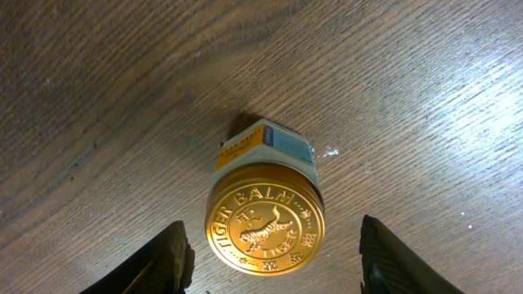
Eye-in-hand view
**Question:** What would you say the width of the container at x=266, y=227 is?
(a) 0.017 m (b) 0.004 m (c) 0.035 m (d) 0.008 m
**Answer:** c

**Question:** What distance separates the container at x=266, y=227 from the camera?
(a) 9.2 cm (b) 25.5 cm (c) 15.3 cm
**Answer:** a

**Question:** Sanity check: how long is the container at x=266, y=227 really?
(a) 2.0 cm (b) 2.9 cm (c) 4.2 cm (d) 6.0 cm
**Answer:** d

